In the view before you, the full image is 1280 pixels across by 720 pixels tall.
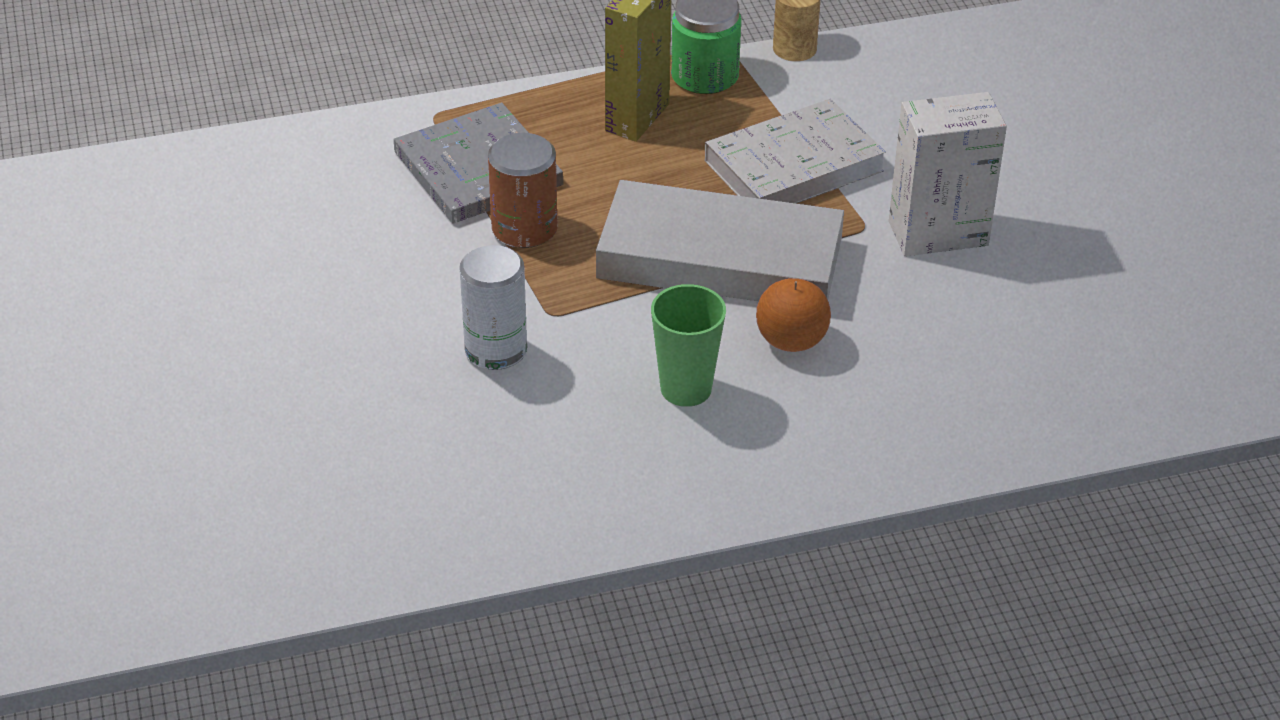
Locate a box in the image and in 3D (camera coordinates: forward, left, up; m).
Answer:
(715,241), at (2.421, -0.082, 0.129)

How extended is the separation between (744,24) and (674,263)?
1.55 metres

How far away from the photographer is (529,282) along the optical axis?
2432 mm

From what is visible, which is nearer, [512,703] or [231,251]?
[231,251]

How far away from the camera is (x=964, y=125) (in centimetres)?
237.0

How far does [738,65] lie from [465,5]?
1.32m

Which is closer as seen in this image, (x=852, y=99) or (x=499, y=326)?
(x=499, y=326)

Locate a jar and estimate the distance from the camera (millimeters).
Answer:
(706, 45), 2627 millimeters

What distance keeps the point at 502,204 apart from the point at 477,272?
0.628 ft

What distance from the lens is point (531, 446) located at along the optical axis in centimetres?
225.3

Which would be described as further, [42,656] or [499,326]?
[499,326]

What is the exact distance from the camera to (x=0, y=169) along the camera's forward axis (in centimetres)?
257.1

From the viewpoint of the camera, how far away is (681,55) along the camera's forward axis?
8.703ft

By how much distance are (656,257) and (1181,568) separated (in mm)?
980

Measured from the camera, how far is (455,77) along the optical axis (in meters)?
3.75

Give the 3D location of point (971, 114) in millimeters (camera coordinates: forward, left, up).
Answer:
(2384, -354, 262)

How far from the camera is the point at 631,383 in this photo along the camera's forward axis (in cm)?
232.1

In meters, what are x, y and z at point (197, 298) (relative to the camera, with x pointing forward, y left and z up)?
(2.412, 0.479, 0.067)

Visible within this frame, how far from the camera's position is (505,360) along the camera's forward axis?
2.32 m
